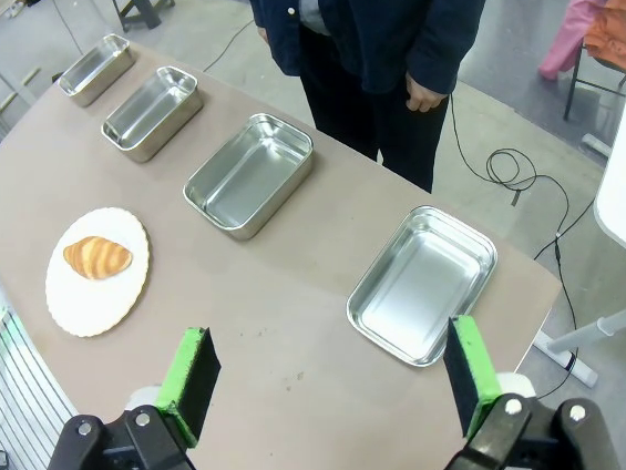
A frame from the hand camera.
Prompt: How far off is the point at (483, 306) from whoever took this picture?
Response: ~48.9 centimetres

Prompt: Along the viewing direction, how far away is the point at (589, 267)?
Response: ~131.3 centimetres

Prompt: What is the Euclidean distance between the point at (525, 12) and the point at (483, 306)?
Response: ~236.0 centimetres

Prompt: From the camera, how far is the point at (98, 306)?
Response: ~56.9 centimetres

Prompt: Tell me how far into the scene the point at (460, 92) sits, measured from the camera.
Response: ~176.2 centimetres

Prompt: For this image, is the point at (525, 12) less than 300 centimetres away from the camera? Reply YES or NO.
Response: YES

